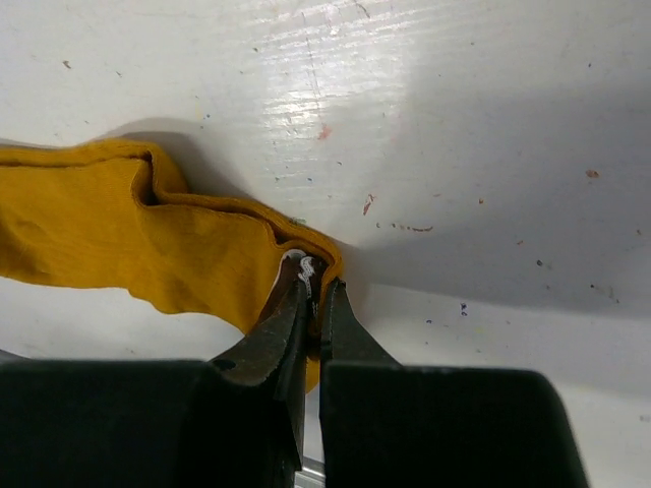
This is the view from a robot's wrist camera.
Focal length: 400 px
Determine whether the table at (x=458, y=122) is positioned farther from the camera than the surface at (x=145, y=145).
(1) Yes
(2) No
2
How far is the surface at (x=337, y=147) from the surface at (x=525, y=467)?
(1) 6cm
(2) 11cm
2
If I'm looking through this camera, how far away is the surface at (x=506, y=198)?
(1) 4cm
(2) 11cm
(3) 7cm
2
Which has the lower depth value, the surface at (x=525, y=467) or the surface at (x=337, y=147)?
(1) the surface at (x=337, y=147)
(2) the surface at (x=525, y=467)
2
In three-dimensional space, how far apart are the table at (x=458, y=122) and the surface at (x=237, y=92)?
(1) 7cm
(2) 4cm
1
